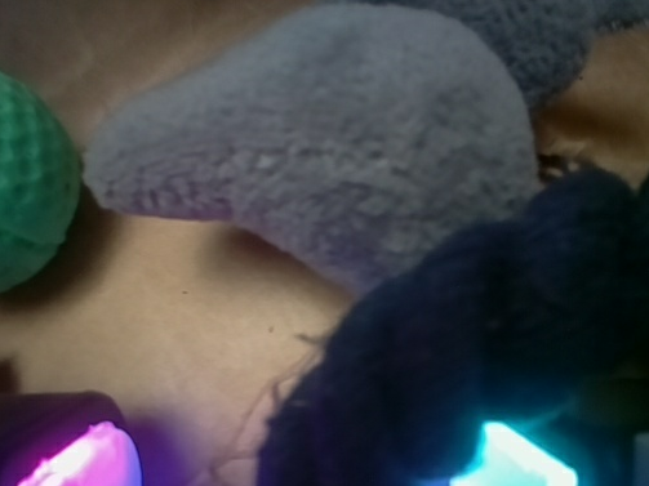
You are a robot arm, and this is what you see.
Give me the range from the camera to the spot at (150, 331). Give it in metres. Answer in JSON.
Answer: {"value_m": 0.071}
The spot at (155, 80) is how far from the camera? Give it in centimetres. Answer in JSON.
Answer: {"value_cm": 9.5}
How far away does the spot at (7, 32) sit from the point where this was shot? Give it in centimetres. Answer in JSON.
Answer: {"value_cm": 8.2}
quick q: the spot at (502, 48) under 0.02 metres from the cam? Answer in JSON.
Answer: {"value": false}
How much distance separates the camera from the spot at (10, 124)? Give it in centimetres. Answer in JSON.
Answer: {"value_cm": 6.0}
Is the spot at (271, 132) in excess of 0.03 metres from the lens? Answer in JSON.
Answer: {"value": true}
